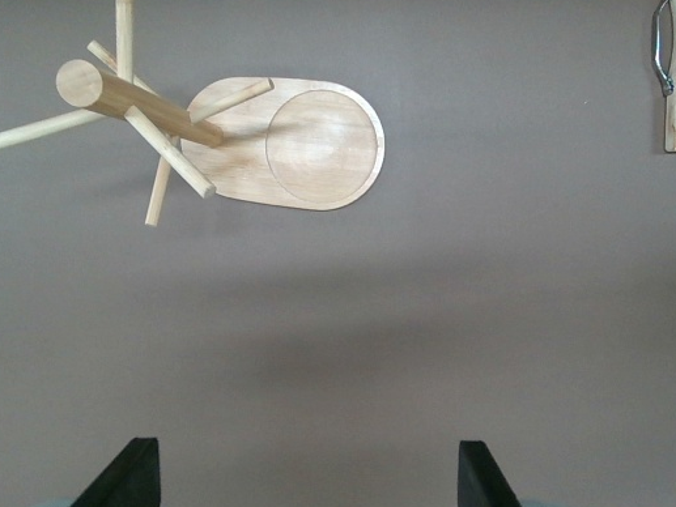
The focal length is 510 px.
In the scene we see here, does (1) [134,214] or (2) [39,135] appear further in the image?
(1) [134,214]

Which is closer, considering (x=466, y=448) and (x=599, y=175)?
(x=466, y=448)

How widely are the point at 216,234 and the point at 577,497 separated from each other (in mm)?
538

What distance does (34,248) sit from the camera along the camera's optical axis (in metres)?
0.563

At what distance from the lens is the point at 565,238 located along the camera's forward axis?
1.856ft

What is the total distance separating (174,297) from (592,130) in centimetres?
49.9

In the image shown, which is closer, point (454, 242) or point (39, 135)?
point (39, 135)

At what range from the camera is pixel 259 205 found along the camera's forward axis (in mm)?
558

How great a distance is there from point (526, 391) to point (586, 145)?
288 mm

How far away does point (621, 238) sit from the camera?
566mm

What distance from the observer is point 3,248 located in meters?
0.563

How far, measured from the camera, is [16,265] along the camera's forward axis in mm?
566

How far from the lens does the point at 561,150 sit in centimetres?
55.2

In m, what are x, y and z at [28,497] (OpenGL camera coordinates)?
(-0.373, -0.294, -0.606)

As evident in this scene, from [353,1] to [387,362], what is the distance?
395 mm

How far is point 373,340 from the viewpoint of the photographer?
1.906 ft

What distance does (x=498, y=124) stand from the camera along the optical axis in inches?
21.54

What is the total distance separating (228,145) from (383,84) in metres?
0.179

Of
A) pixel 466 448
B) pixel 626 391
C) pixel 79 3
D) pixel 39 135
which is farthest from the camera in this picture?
pixel 626 391

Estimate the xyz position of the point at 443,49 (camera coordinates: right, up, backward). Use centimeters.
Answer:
(11.2, 21.7, -53.5)

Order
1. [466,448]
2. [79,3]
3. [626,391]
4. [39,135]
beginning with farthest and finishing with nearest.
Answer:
[626,391], [79,3], [39,135], [466,448]

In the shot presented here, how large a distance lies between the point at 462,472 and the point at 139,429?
545 mm

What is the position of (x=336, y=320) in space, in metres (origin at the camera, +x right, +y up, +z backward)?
(-0.001, -0.077, -0.577)
